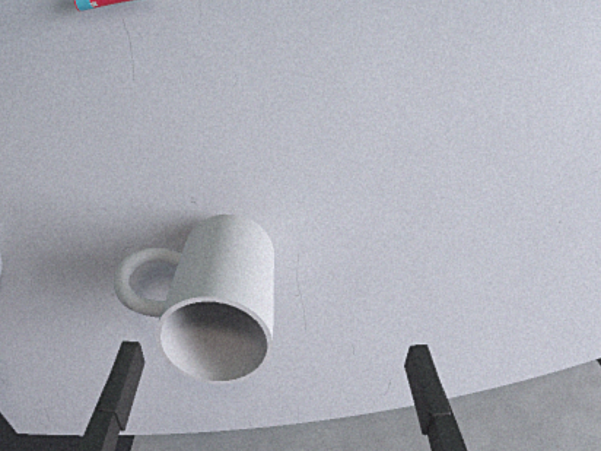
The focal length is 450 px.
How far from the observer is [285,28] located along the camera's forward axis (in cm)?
25.5

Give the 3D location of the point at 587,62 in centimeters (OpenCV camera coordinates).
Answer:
(21.1, -12.0, 26.6)

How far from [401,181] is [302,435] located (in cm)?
59.0

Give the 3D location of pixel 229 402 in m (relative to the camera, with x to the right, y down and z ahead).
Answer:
(-0.066, 0.169, 0.400)

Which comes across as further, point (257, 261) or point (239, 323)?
point (239, 323)

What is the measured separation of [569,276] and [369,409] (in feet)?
0.754

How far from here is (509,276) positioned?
34.8 cm

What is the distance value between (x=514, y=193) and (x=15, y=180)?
0.377 metres

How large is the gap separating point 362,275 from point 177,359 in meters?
0.156

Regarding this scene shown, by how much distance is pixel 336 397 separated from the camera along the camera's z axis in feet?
1.321

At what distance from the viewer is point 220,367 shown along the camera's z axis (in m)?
0.263

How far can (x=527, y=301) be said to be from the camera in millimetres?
361

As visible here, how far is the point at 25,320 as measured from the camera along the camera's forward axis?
1.141ft

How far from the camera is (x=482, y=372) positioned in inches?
15.73

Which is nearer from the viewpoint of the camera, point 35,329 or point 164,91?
point 164,91

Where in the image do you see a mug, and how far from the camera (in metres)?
(212, 273), 0.243 metres

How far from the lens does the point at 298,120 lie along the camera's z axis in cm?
28.2
